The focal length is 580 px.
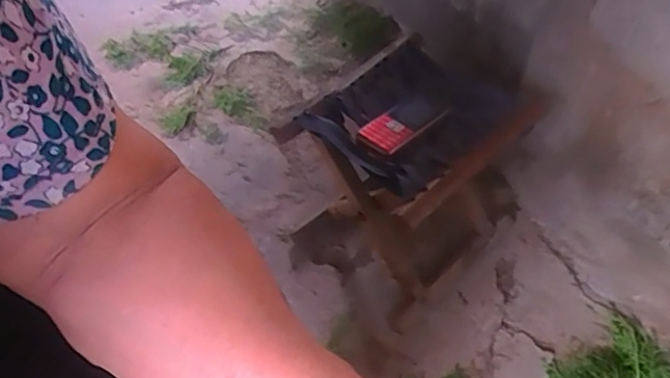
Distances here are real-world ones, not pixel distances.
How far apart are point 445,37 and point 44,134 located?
946 mm

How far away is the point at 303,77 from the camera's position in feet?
3.789

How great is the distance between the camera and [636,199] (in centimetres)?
77.0

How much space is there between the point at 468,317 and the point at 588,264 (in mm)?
199

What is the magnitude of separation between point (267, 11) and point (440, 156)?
0.795 meters

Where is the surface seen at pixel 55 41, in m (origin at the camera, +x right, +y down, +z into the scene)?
(-0.114, -0.060, 0.237)

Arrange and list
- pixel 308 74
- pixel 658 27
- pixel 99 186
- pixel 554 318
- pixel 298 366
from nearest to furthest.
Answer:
pixel 298 366 → pixel 99 186 → pixel 658 27 → pixel 554 318 → pixel 308 74

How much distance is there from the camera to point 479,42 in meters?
1.001

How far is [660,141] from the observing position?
2.418 ft

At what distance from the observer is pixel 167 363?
0.800 ft

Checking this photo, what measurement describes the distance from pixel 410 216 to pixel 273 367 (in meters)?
0.398

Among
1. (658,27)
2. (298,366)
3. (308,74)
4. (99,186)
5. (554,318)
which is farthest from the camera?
(308,74)

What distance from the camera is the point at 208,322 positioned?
0.796 feet

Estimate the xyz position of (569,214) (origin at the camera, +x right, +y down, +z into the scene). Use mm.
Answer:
(350, 38, 866)

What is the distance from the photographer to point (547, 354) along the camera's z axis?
76.3 cm

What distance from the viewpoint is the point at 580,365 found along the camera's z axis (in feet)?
2.468

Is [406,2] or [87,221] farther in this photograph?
[406,2]

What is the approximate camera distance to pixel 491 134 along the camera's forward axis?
68.1 centimetres

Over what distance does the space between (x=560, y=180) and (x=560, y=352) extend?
0.839 feet

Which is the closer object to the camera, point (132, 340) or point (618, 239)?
point (132, 340)

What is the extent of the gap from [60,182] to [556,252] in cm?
76.8

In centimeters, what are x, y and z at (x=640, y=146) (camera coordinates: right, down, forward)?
(40.0, -5.5, 76.1)
